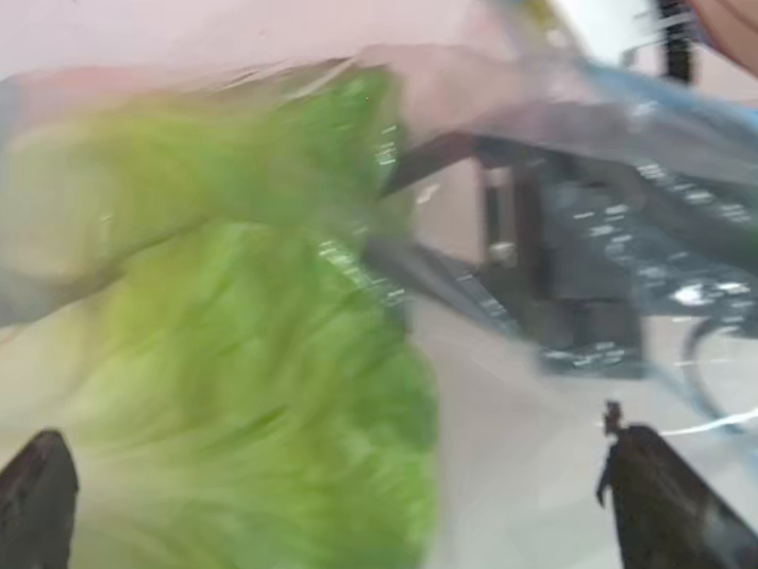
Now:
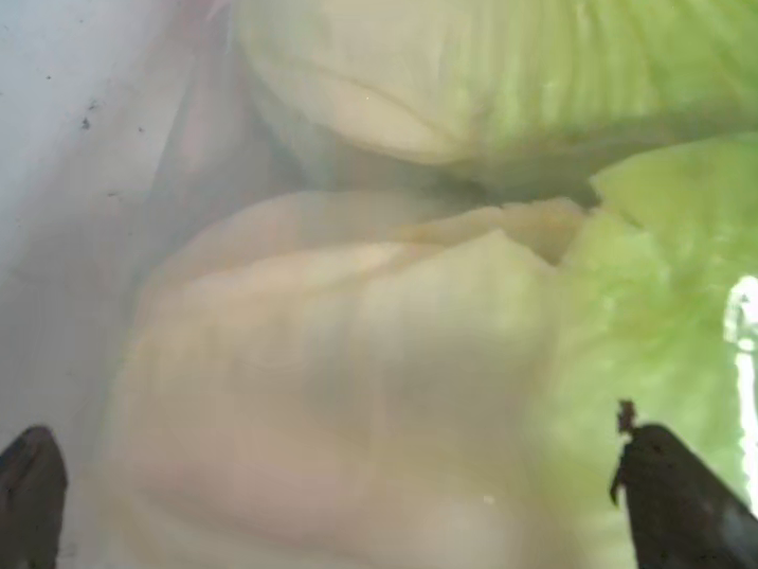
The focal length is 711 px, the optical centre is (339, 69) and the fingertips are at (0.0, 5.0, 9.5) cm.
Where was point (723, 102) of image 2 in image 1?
[204, 215]
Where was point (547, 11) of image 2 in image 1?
[120, 182]
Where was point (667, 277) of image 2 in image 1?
[151, 309]
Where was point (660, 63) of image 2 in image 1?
[175, 200]
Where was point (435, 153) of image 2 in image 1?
[69, 274]
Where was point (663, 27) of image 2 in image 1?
[177, 180]
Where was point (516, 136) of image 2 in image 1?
[106, 256]
